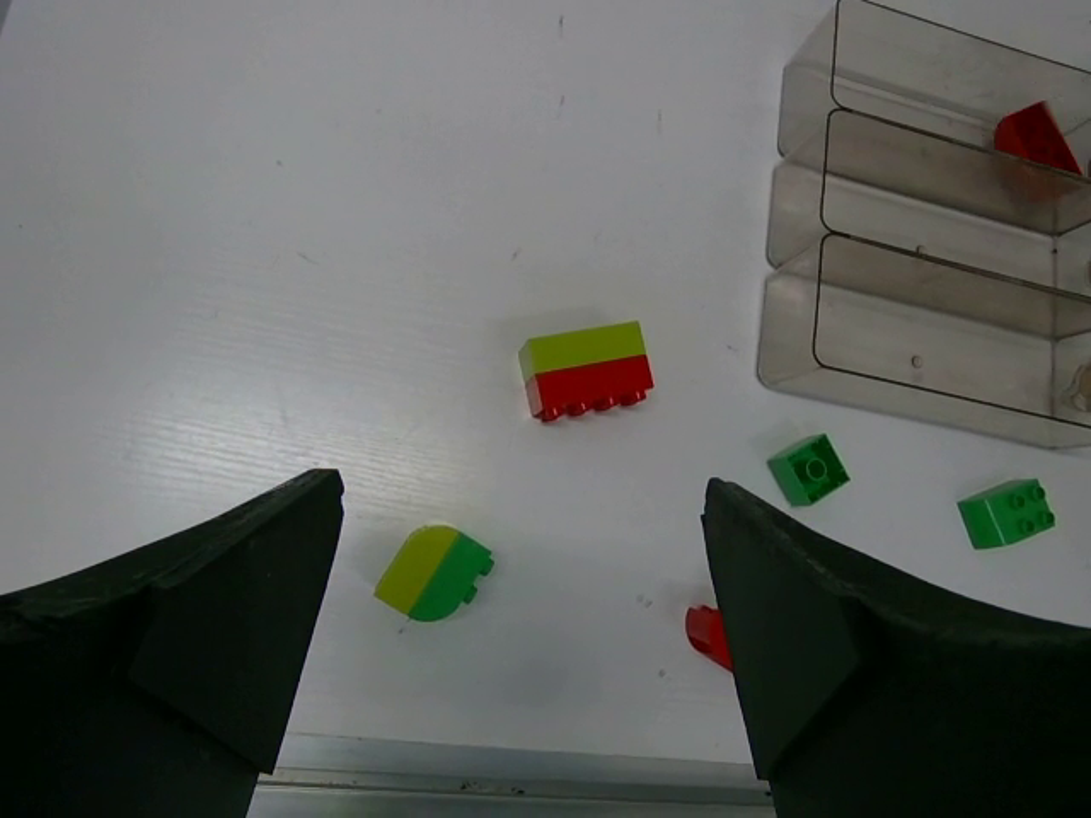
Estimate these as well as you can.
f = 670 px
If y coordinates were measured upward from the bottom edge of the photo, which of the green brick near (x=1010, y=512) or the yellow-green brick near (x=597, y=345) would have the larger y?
the yellow-green brick
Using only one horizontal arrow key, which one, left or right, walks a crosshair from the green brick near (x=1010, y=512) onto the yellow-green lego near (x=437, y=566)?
left
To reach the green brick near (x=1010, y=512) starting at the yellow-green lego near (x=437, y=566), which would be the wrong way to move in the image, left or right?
left
